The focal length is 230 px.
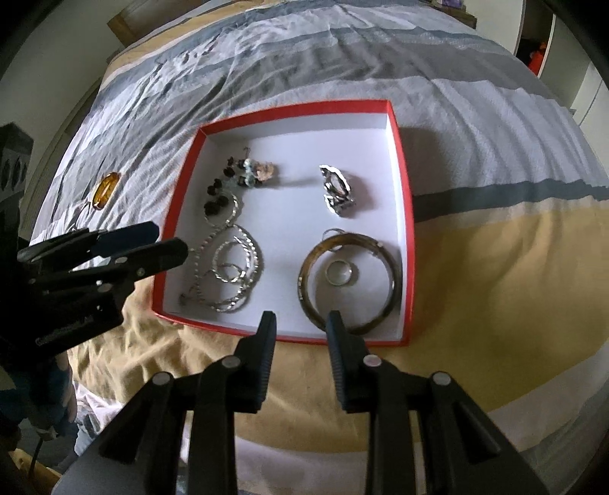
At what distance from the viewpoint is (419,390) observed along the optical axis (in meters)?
0.064

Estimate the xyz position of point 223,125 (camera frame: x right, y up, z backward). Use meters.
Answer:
(-0.084, 0.142, -0.217)

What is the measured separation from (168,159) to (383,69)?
0.325m

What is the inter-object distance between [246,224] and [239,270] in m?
0.042

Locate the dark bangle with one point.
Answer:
(312, 301)

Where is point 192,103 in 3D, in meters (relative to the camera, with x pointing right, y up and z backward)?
(-0.185, 0.260, -0.306)

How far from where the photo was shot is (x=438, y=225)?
16.5 centimetres

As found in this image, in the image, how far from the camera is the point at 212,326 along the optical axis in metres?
0.158

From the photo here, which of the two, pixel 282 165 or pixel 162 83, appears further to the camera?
pixel 162 83

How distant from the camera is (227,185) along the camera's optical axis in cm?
22.6

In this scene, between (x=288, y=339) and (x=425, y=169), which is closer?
(x=288, y=339)

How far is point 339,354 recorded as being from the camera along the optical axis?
3.33 inches

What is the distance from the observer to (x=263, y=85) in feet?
0.885

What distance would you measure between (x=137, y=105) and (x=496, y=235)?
0.737 m

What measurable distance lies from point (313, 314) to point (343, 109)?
0.611ft

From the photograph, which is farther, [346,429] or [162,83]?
[162,83]

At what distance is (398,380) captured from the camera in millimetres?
66

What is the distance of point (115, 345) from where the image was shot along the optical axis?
19.7 centimetres
